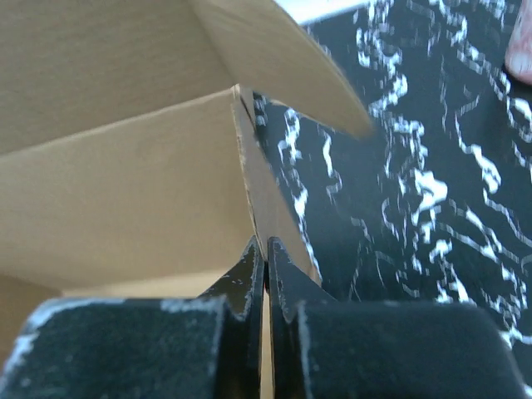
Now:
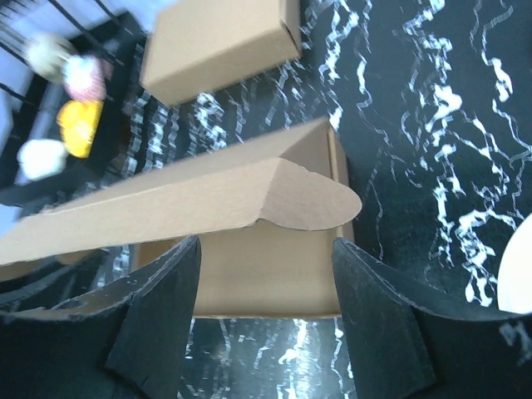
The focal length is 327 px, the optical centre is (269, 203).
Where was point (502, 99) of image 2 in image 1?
[492, 190]
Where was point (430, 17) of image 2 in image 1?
[395, 102]
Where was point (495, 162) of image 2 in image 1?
[504, 264]
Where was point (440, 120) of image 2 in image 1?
[427, 210]
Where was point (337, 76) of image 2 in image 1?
[298, 156]
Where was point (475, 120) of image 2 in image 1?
[468, 211]
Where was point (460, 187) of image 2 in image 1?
[467, 296]
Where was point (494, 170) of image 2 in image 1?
[504, 276]
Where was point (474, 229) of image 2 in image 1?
hidden
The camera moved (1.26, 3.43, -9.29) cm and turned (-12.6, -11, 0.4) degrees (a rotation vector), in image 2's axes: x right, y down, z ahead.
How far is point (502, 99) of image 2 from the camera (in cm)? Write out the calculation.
Same point in image 1: (492, 190)
Lens distortion: small
Corrected for the turn = (492, 190) rotated by (12.6, 11, -0.4) degrees = (611, 105)
Parallax in x = 611 - 502 = 109 px
Pixels from centre = 611 - 269 = 342 px
Depth = (focal length × move right - pixels from centre × move ahead) / parallax = (327 × 1.26 - 342 × (-9.29)) / 109 = (412.02 - (-3177.18)) / 109 = 3589.2 / 109 = 32.9 cm
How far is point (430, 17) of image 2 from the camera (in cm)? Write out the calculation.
Same point in image 1: (395, 102)
Lens distortion: small
Corrected for the turn = (395, 102) rotated by (12.6, 11, -0.4) degrees = (492, -2)
Parallax in x = 492 - 430 = 62 px
Pixels from centre = 492 - 269 = 223 px
Depth = (focal length × move right - pixels from centre × move ahead) / parallax = (327 × 1.26 - 223 × (-9.29)) / 62 = (412.02 - (-2071.67)) / 62 = 2483.69 / 62 = 40.1 cm
